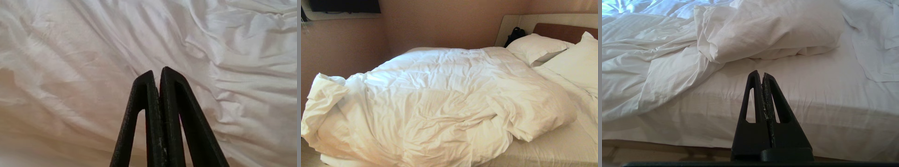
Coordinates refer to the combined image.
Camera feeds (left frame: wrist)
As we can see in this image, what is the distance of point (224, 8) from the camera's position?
0.476 metres

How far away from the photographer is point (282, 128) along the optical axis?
1.248 ft

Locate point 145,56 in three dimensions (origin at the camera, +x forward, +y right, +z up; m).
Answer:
(0.413, -0.005, 0.033)

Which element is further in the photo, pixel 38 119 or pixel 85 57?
pixel 38 119

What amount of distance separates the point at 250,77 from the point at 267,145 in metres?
0.082

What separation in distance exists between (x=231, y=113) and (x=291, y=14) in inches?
6.79

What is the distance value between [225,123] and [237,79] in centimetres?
5.5

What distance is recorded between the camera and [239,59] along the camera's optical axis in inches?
16.10

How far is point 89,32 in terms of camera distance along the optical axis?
40.3 centimetres

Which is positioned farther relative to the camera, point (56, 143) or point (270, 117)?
point (56, 143)

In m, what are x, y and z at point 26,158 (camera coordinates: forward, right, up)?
(0.549, -0.211, -0.129)

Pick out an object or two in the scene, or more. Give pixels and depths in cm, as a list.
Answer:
- overhanging duvet [59, 61]: 40.3 cm

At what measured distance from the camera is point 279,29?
0.434 m

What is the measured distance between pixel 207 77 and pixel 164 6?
12.0cm

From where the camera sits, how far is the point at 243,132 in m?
0.392

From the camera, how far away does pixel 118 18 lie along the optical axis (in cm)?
43.9

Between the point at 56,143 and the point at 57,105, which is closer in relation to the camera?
the point at 57,105

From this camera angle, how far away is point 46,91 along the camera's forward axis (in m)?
0.413
